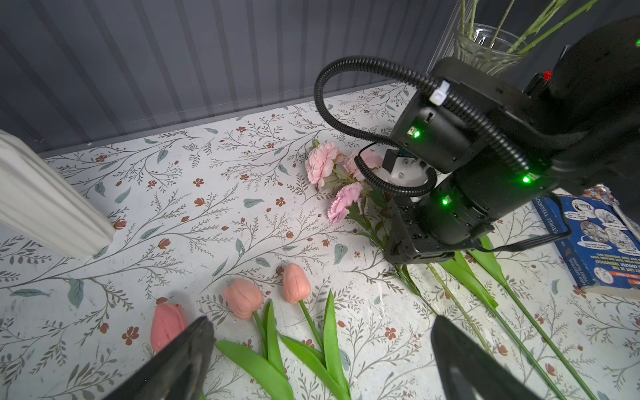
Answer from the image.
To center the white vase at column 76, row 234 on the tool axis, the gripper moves 29 cm to the left and 6 cm down.
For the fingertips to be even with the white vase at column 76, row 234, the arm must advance 16 cm.
